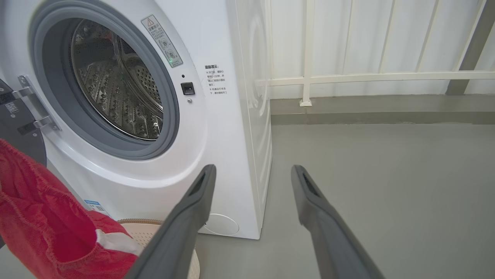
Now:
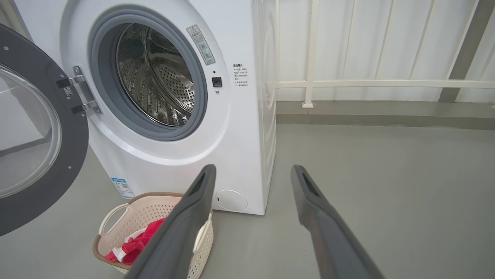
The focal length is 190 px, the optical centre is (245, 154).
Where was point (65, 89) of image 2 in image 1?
[7, 105]
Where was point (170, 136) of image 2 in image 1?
[142, 155]
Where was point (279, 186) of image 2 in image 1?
[276, 201]
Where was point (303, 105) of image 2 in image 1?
[300, 103]
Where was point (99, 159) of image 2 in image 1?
[67, 180]
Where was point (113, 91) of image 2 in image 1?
[70, 103]
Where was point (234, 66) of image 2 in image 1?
[206, 67]
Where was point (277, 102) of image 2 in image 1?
[272, 101]
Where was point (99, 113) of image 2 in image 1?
[58, 130]
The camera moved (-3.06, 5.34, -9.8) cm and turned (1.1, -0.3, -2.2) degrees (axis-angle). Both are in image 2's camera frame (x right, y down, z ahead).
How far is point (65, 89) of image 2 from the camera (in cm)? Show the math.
Match in image 1: (7, 105)
Lens distortion: too large to triangulate
Depth ≈ 48.4 cm
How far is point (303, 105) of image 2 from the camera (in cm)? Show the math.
Match in image 1: (300, 103)
Lens distortion: small
Without the rotation = (300, 103) rotated by (-1.1, 0.3, 2.2) degrees = (303, 109)
Parallax in y = 109 - 105 = 4 px, too small to triangulate
Depth ≈ 128.3 cm
